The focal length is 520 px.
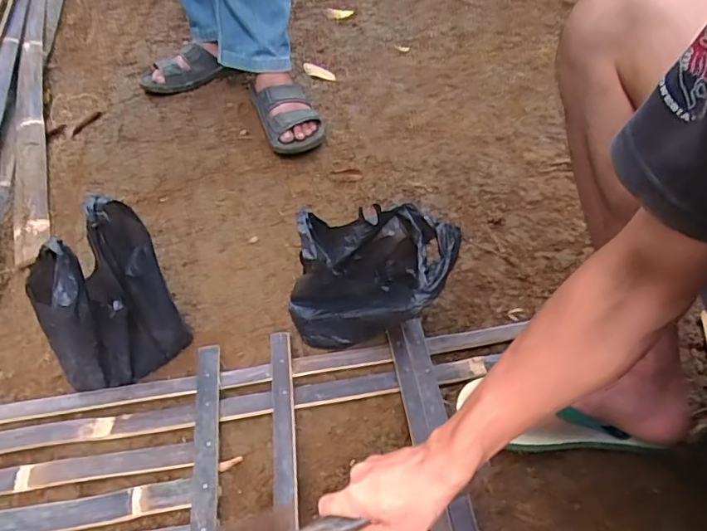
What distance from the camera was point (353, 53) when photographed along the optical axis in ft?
4.344

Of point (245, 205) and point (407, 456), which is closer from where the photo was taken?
point (407, 456)

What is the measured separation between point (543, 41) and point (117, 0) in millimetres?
1311

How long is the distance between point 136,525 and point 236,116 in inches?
33.02

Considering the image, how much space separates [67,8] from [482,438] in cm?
184.4

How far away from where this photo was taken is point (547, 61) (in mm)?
1267

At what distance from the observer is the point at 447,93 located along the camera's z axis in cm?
119.8

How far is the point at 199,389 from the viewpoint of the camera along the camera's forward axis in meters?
0.668

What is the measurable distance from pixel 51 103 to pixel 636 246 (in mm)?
1330

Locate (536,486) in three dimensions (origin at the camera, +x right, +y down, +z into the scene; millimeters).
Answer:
(210, 254, 592)

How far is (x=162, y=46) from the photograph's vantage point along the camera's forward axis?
1.432m

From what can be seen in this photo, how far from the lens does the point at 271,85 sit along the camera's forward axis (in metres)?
1.050

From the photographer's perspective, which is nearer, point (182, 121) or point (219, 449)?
point (219, 449)

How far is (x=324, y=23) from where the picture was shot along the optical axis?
1.454 metres

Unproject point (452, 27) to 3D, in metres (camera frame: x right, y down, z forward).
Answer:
(0.266, -0.639, 1.386)

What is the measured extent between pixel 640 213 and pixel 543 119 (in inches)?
30.44

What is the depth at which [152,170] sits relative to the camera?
102.9cm

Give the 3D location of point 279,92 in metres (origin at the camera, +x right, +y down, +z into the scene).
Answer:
(-0.151, -0.352, 1.050)

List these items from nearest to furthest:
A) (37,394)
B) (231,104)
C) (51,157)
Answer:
(37,394) → (51,157) → (231,104)

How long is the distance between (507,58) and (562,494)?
1.077m

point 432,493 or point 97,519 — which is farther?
point 97,519

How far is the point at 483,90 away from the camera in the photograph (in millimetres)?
1179

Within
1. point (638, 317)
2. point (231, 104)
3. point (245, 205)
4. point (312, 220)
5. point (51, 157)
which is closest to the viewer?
point (638, 317)
